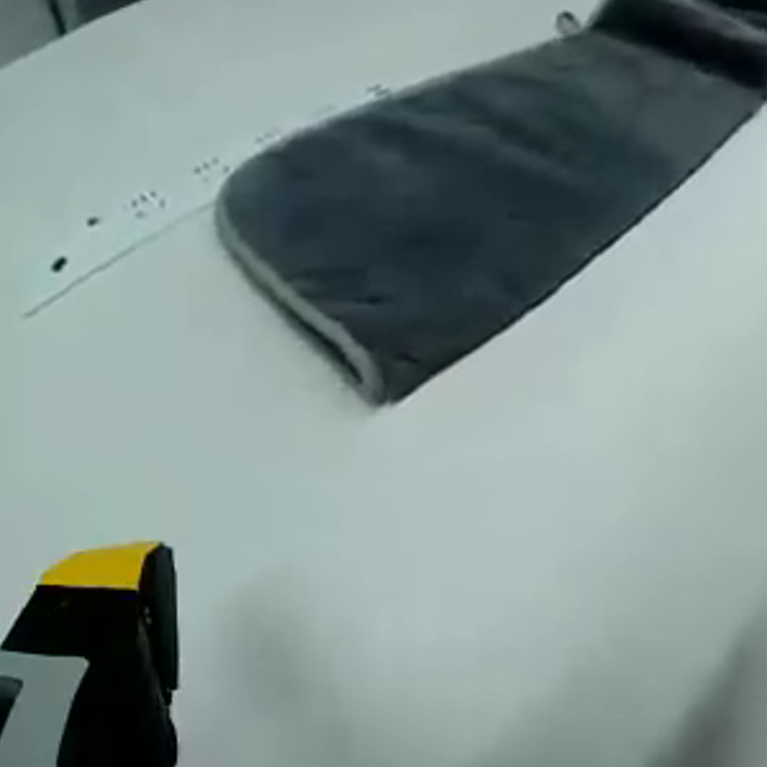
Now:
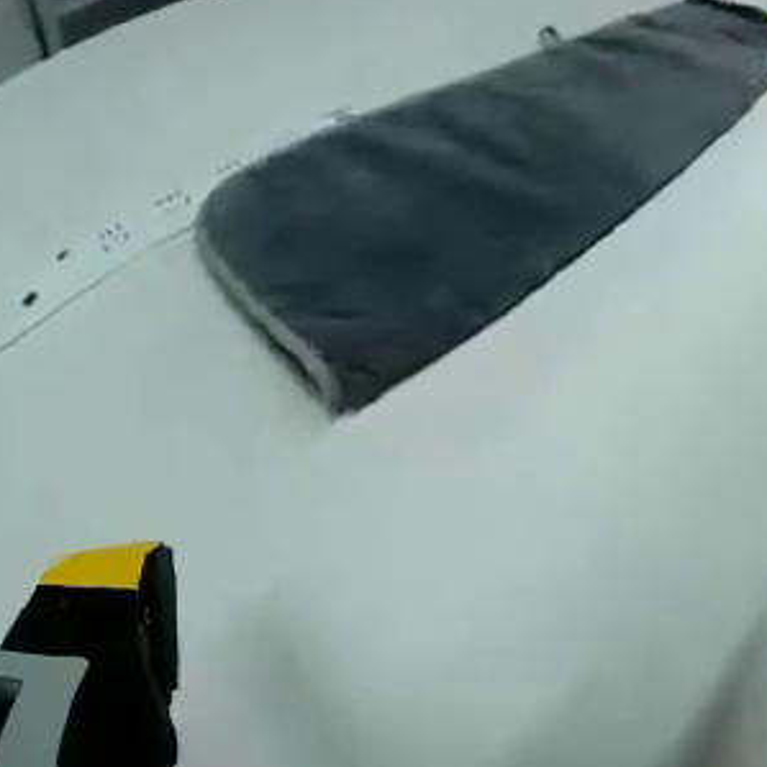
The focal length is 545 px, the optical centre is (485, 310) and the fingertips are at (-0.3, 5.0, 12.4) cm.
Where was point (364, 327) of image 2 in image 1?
[392, 313]
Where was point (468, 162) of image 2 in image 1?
[498, 147]
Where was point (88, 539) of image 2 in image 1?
[91, 538]
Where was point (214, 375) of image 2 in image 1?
[242, 360]
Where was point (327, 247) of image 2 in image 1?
[354, 231]
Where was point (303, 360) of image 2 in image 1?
[342, 347]
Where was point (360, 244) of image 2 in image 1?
[386, 229]
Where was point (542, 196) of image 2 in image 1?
[573, 183]
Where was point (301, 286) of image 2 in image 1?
[330, 270]
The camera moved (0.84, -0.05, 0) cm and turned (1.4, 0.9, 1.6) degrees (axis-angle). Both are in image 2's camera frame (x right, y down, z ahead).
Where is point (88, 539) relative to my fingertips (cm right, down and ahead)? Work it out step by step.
Match in image 1: (91, 538)
Lens distortion: too large to triangulate
Depth ≈ 14.0 cm
Right of the camera ≈ -13.9 cm
Down from the camera ≈ 8.0 cm
From the fingertips = (right, down, depth) - fingertips = (-13.9, 8.0, 14.0) - (-0.3, 5.0, 12.4) = (-13.6, 3.0, 1.6) cm
Between the fingers? no
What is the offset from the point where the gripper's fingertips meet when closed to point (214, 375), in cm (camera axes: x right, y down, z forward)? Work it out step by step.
Match in image 1: (242, 360)
Lens distortion: too large to triangulate
Depth ≈ 19.3 cm
Right of the camera ≈ -10.6 cm
Down from the camera ≈ 2.5 cm
From the fingertips = (right, down, depth) - fingertips = (-10.6, 2.5, 19.3) - (-0.3, 5.0, 12.4) = (-10.3, -2.5, 6.9) cm
Between the fingers? no
